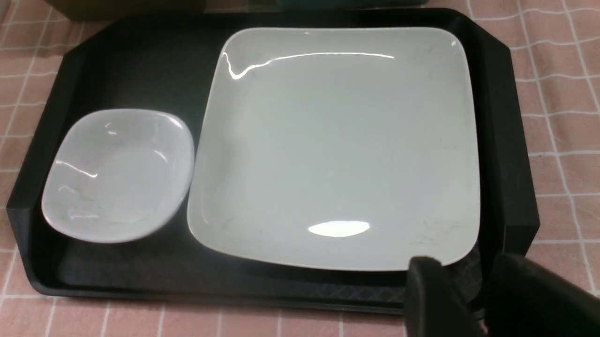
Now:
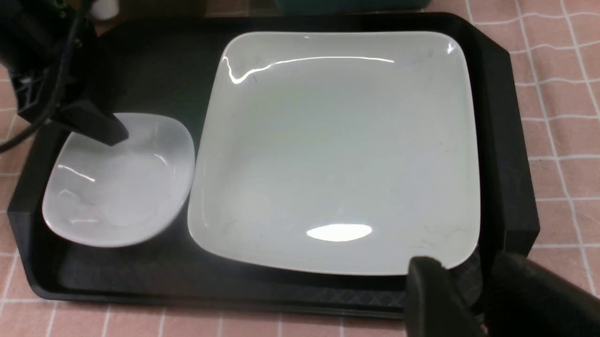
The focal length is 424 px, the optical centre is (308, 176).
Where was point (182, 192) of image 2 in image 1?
[181, 189]
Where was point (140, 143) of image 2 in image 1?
[140, 139]
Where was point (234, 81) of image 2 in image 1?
[234, 77]
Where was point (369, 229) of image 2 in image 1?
[367, 225]
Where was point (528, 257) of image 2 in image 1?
[528, 254]
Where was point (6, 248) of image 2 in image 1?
[5, 244]
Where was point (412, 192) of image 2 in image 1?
[412, 188]
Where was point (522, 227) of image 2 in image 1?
[522, 223]
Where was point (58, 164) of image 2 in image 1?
[57, 161]
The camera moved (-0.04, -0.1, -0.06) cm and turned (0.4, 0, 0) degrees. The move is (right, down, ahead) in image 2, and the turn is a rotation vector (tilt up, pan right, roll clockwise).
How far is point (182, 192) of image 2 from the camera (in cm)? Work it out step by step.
In image 1: (181, 189)
Lens distortion: small
Corrected for the turn = (181, 189) rotated by (-0.4, 0, 0) degrees = (181, 192)
Shift in x = 181 - 182 = -1 px, too small to triangulate
Depth by eye ≈ 35.6 cm
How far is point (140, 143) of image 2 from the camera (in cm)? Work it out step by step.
In image 1: (140, 139)
Lens distortion: small
Corrected for the turn = (140, 139) rotated by (-0.4, 0, 0) degrees = (140, 142)
Shift in y = 142 - 143 = -1 px, too small to triangulate
Depth by eye ≈ 39.6 cm
